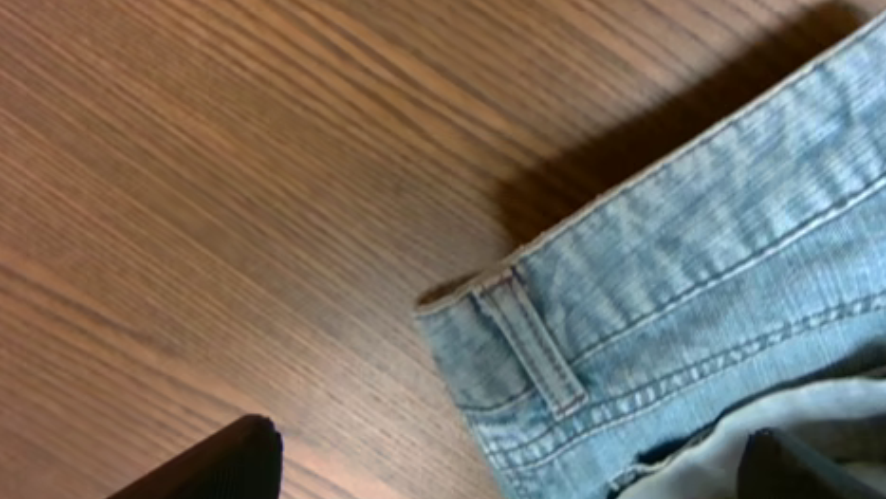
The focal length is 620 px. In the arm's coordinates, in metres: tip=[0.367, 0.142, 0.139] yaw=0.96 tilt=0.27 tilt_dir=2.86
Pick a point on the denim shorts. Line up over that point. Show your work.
Denim shorts: at (860, 232)
Where the gripper would land: (537, 289)
Error right in the image ≈ 0.088 m
Error up in the image ≈ 0.020 m
Image right, in the arm's axes = (cos(yaw), sin(yaw)) = (cos(0.96), sin(0.96)) = (0.574, 0.819)
Image up, in the arm's axes = (-sin(yaw), cos(yaw)) = (-0.819, 0.574)
Move = error right × image right + error up × image up = 0.088 × (0.574, 0.819) + 0.020 × (-0.819, 0.574) = (0.034, 0.084) m
New position = tip + move = (0.367, 0.142) + (0.034, 0.084) = (0.401, 0.226) m
Distance to move = √(0.034² + 0.084²) = 0.091 m
Already lined up (within 0.02 m)? 0.091 ≥ 0.02, so no
